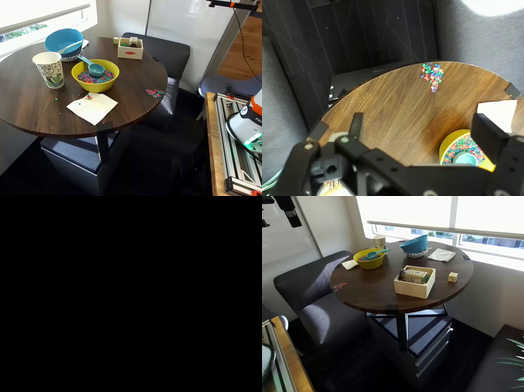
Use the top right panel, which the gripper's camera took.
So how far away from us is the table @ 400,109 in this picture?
51.0 cm

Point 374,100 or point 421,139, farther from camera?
Point 421,139

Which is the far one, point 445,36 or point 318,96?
Point 318,96

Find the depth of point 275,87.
108.2 cm

